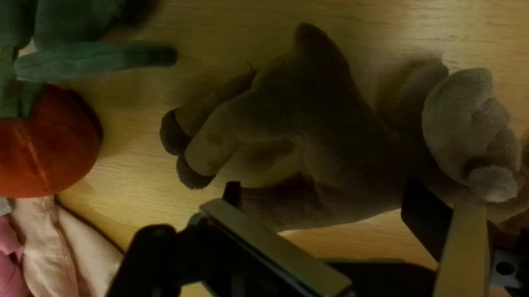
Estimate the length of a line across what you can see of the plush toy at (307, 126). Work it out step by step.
Physical span ≈ 18.9 cm
Opposite edges: (160, 131), (508, 120)
Span in the image = sqrt((508 - 160)^2 + (131 - 120)^2) = 348 px
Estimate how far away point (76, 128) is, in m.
0.204
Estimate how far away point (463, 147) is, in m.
0.138
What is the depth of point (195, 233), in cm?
11.0
